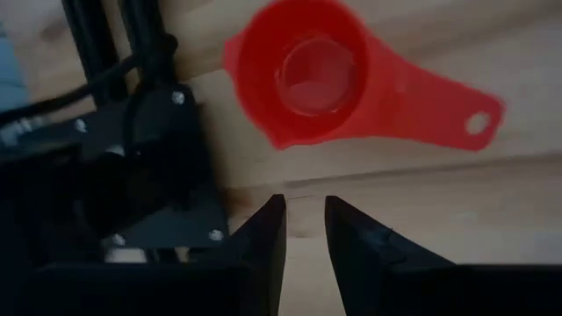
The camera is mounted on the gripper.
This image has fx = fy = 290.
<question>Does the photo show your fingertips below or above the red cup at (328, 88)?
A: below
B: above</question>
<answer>A</answer>
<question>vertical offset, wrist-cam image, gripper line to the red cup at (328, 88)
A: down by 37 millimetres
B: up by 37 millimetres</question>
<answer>B</answer>
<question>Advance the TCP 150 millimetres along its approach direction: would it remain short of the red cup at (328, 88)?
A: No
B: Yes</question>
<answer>A</answer>
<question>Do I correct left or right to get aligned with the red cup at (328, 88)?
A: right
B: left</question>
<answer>A</answer>
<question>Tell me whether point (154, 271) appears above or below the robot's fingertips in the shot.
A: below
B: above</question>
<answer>A</answer>
